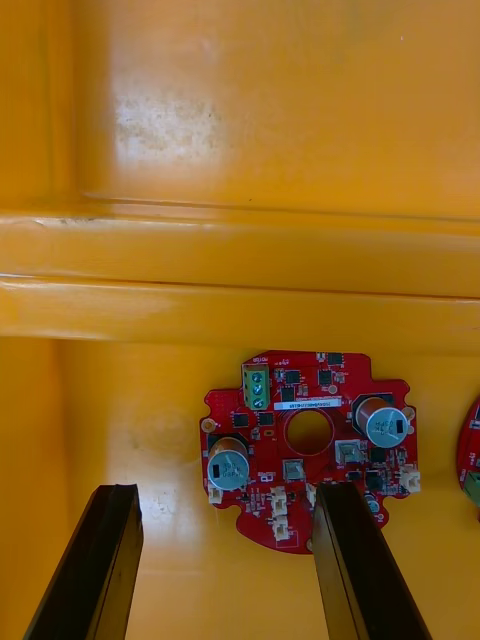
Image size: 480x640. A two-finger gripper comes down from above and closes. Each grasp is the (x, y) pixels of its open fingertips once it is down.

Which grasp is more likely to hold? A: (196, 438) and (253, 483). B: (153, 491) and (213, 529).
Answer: A

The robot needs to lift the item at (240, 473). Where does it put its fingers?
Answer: [[182, 455], [272, 459]]

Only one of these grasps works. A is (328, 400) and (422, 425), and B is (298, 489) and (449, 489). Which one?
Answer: A

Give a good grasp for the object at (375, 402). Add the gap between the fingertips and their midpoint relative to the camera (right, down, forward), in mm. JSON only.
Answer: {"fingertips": [[342, 451], [405, 382]], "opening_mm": 38, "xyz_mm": [59, 44, 161]}

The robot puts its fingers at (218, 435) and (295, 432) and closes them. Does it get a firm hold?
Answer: No

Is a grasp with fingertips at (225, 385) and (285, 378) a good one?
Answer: Yes

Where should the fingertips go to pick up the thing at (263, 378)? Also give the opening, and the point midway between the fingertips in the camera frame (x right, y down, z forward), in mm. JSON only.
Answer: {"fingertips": [[217, 385], [294, 383]], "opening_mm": 32, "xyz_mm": [10, 30, 161]}

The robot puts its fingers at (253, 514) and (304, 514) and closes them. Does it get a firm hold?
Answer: Yes

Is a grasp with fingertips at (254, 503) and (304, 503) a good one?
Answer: Yes

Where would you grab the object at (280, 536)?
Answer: [[246, 511], [312, 509]]

